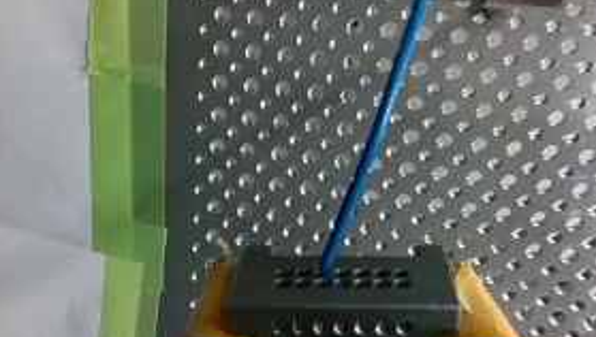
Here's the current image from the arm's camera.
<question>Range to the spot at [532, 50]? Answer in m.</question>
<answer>0.357 m</answer>
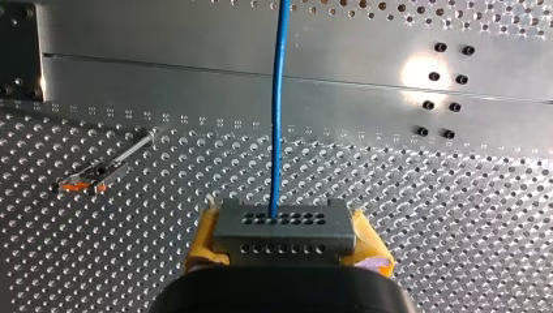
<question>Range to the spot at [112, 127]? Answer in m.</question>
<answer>0.438 m</answer>
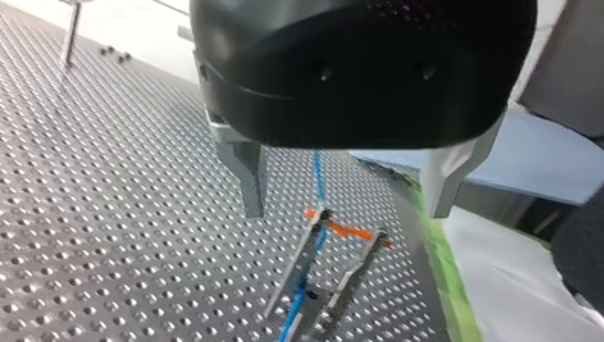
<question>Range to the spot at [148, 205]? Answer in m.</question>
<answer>0.443 m</answer>
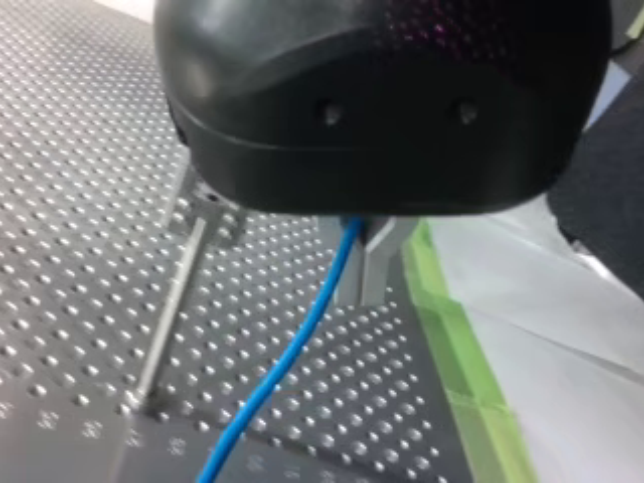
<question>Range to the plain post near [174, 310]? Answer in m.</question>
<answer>0.278 m</answer>
